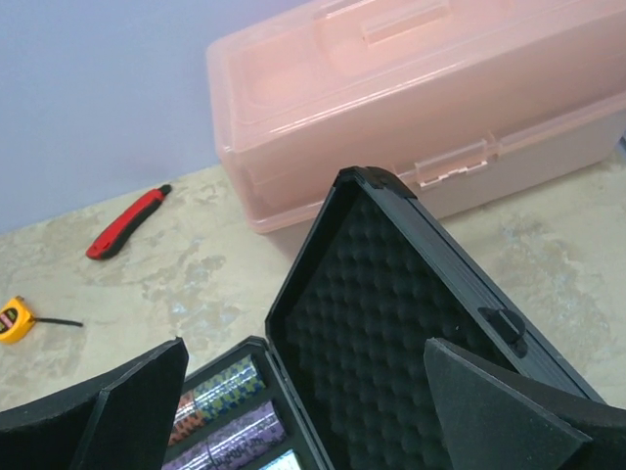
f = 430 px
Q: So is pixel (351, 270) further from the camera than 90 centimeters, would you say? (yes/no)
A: No.
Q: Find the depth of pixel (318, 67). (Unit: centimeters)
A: 39.1 centimeters.
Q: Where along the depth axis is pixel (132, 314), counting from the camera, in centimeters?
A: 56.8 centimeters.
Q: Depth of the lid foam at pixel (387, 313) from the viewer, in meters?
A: 0.326 meters.
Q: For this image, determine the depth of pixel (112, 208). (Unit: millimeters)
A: 697 millimeters.
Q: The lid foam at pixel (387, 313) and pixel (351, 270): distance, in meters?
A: 0.050 meters.
